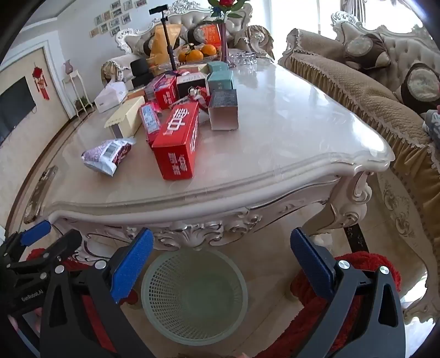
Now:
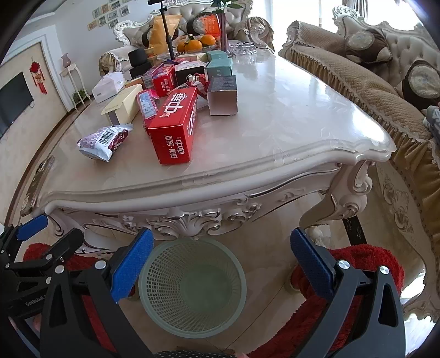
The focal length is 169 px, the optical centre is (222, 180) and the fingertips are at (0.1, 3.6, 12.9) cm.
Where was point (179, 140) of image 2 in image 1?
[182, 158]
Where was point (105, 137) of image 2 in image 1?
[109, 151]
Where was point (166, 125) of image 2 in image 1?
[169, 144]
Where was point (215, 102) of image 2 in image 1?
[216, 118]
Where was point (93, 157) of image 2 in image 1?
[97, 170]
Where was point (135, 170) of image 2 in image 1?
[139, 185]
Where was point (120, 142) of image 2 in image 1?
[124, 155]
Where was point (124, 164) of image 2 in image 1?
[128, 178]
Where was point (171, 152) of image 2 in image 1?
[174, 169]
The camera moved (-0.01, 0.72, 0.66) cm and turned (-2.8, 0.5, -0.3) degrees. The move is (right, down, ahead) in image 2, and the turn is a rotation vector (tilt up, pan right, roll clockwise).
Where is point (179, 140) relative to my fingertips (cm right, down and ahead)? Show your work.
Match in image 1: (182, 158)
Lens distortion: small
Corrected for the turn = (182, 158) rotated by (2.8, -0.5, 0.3) degrees = (180, 149)
Shift in y = 149 − 140 = 9 px, too small to triangulate
Depth ≈ 14.8 cm
Right of the camera ≈ -4.0 cm
Down from the camera ≈ -3.7 cm
Offset = (right, down, depth) − fingertips = (-4.0, -3.7, 14.8) − (0.1, 3.6, 12.9) = (-4.1, -7.3, 1.9) cm
Is that point where the fingertips would close? no
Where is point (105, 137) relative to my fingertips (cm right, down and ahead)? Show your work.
Match in image 1: (109, 151)
Lens distortion: too large to triangulate
Depth ≈ 17.3 cm
Right of the camera ≈ -15.0 cm
Down from the camera ≈ -5.5 cm
Offset = (right, down, depth) − fingertips = (-15.0, -5.5, 17.3) − (0.1, 3.6, 12.9) = (-15.1, -9.1, 4.4) cm
Is that point where the fingertips would close? no
